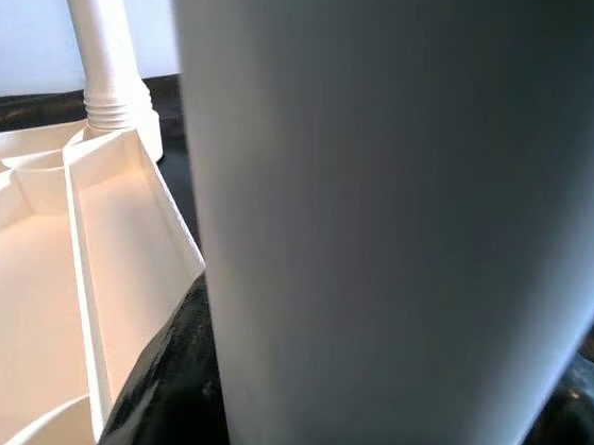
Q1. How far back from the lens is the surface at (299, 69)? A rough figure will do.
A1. 4 cm

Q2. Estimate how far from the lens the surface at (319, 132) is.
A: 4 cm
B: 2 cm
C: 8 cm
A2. A

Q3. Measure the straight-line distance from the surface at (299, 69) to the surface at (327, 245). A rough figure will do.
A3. 2 cm

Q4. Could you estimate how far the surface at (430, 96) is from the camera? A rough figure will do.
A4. 4 cm

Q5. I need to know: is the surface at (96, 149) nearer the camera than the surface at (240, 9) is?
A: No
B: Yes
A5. A

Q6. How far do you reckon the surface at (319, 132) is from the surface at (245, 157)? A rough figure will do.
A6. 1 cm

